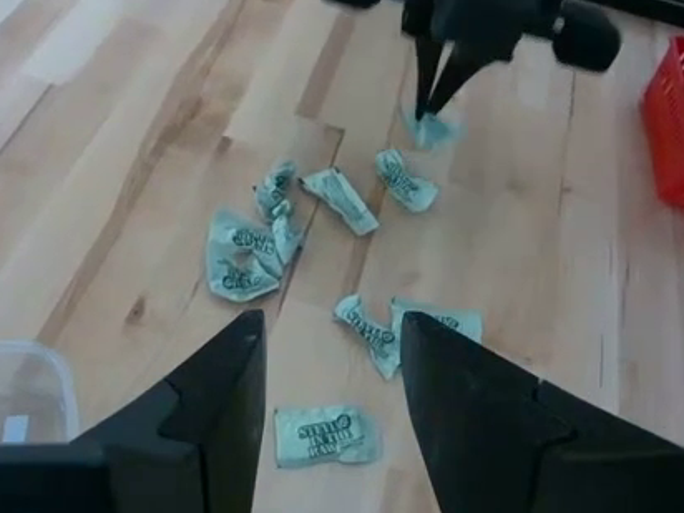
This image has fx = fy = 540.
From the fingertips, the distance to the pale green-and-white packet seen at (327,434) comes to 216 mm.
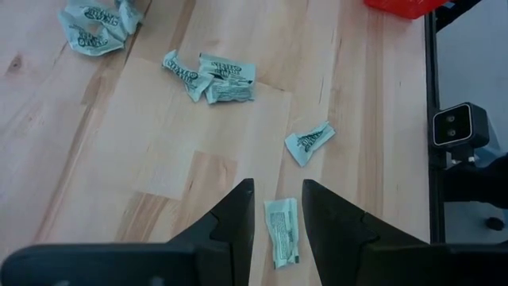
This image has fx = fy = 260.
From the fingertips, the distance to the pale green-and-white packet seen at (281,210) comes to 147 mm.
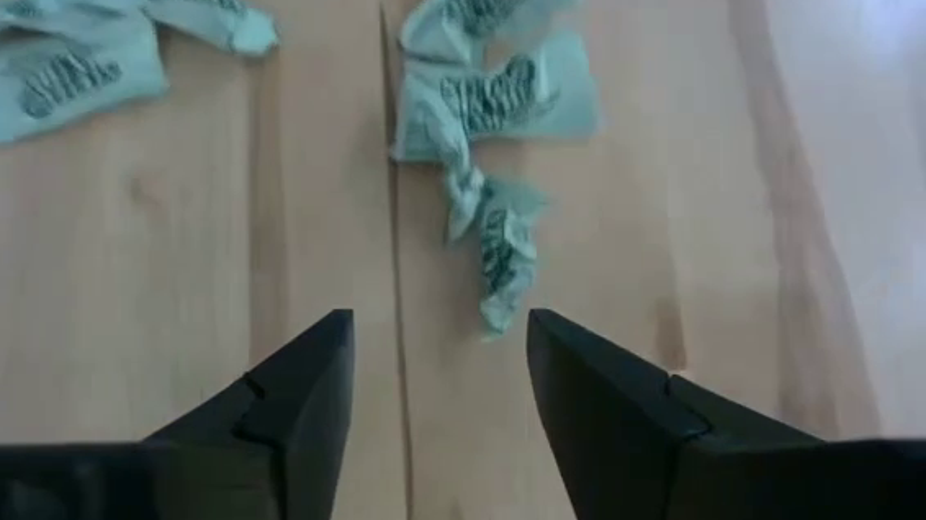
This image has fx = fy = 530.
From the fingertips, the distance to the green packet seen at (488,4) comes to 110 mm.
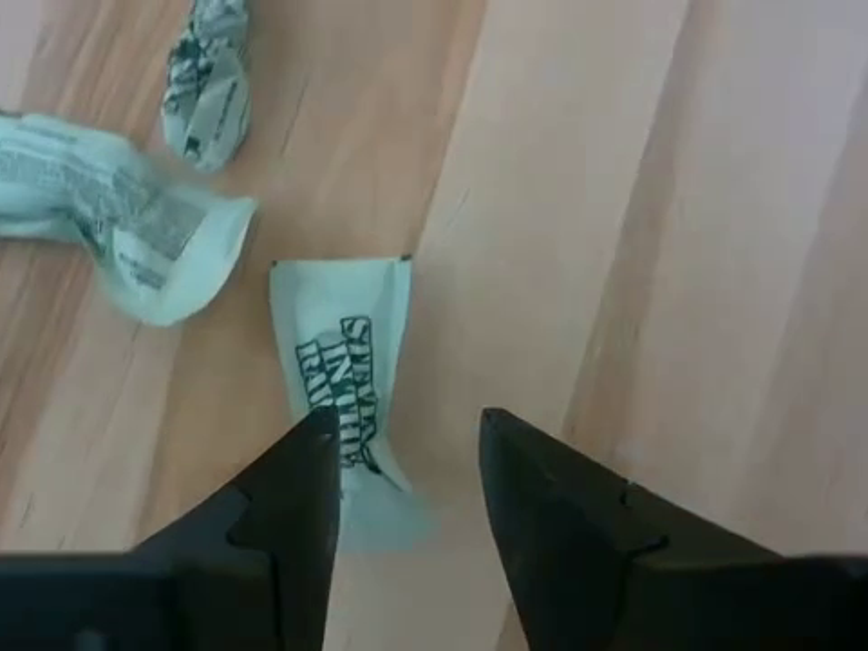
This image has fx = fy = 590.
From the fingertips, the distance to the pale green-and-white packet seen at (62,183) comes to 84 mm.
